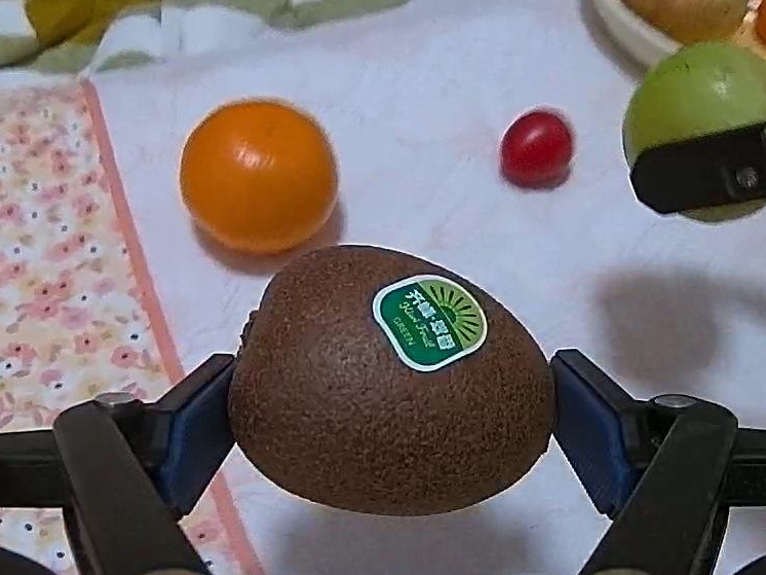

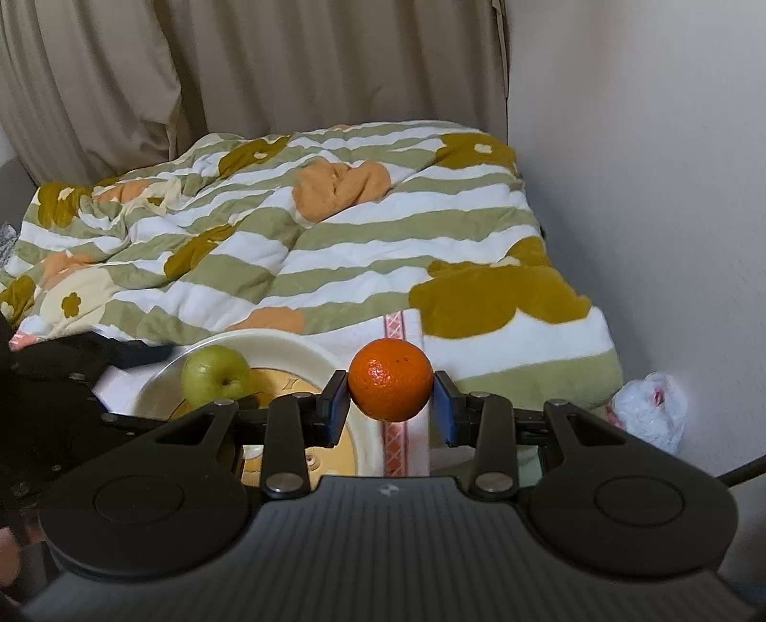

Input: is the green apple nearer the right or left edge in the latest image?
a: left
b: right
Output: a
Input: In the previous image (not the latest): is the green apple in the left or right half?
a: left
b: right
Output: b
